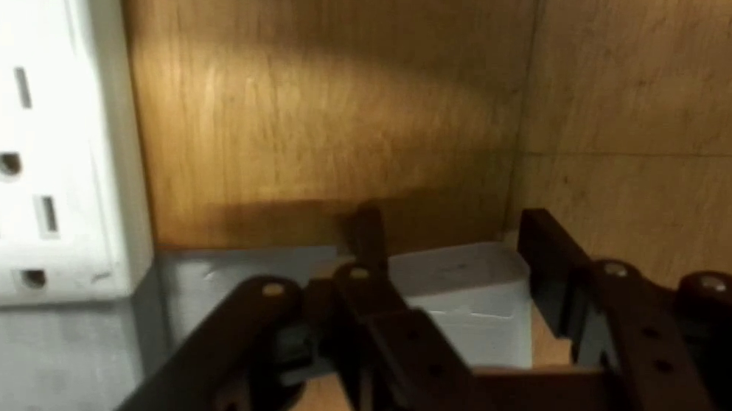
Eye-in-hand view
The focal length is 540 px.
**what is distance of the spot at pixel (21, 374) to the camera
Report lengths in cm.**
Approximately 14.0 centimeters

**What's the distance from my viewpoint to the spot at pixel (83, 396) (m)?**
Approximately 0.145 meters

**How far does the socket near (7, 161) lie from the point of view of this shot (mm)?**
Approximately 127 millimeters

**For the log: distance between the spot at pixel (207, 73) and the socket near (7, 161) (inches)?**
Approximately 2.1 inches

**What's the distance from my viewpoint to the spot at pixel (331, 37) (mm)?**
Approximately 150 millimeters

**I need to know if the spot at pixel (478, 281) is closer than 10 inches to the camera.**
Yep

